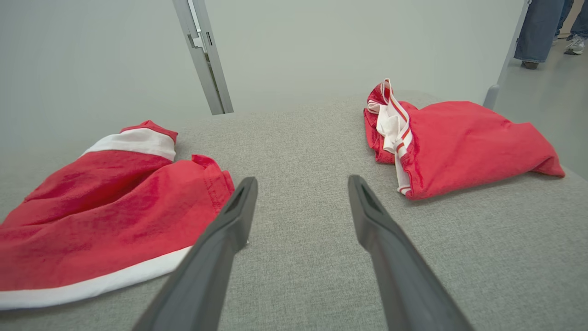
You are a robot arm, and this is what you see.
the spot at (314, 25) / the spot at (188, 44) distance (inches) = 14.8
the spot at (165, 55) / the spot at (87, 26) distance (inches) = 8.4
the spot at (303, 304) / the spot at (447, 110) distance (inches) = 12.8
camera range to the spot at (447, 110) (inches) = 12.9
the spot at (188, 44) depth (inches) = 26.1
